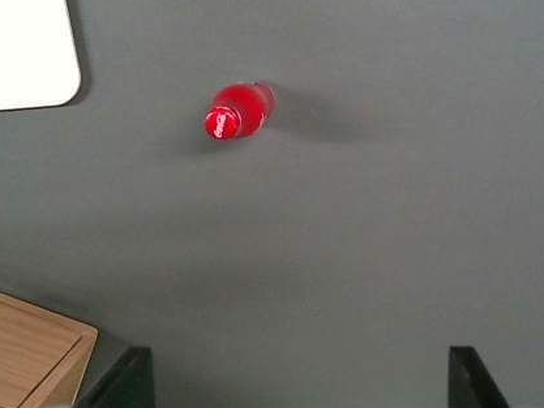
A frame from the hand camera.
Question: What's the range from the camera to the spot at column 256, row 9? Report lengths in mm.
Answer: 572

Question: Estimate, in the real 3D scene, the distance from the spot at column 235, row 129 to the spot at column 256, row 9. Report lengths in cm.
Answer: 20.5

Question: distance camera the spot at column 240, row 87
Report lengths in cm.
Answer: 51.4

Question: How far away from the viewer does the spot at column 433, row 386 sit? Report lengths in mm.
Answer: 701

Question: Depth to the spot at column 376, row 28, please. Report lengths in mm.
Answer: 566

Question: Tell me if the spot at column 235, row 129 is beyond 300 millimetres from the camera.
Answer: Yes

